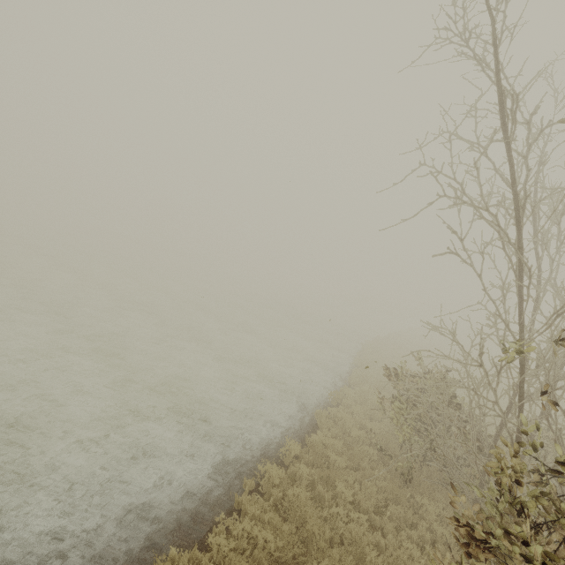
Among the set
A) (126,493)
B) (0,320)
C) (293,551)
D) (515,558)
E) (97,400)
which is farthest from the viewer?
(0,320)

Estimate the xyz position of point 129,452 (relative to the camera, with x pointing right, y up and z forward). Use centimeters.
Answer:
(-409, -454, 754)

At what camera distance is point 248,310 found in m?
28.7

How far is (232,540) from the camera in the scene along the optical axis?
5441mm

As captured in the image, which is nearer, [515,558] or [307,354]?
[515,558]

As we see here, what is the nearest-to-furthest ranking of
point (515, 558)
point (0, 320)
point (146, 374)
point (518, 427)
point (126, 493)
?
point (515, 558) → point (518, 427) → point (126, 493) → point (146, 374) → point (0, 320)

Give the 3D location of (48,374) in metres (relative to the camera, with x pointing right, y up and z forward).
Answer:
(-8.39, -3.31, 10.15)

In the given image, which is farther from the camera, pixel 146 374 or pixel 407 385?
pixel 146 374

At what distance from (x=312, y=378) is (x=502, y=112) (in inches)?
549

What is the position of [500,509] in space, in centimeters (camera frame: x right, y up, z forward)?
(286, -298, 370)

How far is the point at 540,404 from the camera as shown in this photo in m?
20.1

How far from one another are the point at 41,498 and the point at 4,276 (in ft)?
64.0

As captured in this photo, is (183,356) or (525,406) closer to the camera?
(183,356)

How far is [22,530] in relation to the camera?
5113 millimetres

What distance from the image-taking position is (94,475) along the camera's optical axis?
6.58 meters

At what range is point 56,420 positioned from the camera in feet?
26.7

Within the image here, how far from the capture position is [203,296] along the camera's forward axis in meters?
29.8

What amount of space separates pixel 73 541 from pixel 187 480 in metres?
2.35

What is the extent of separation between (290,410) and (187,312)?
46.1ft
